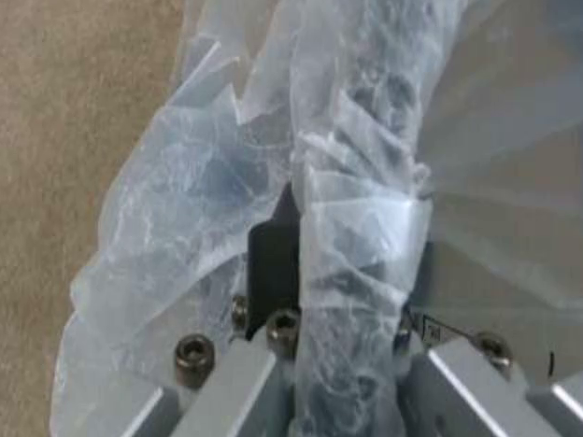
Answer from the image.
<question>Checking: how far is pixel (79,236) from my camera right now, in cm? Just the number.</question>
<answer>39.2</answer>
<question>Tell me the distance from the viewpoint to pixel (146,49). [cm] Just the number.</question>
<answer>44.2</answer>
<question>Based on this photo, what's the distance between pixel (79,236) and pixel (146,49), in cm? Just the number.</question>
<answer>15.4</answer>
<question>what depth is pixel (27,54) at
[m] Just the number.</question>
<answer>0.423</answer>
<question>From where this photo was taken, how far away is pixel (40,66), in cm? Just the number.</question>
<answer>42.3</answer>
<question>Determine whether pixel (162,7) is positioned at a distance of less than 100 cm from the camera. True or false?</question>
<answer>true</answer>
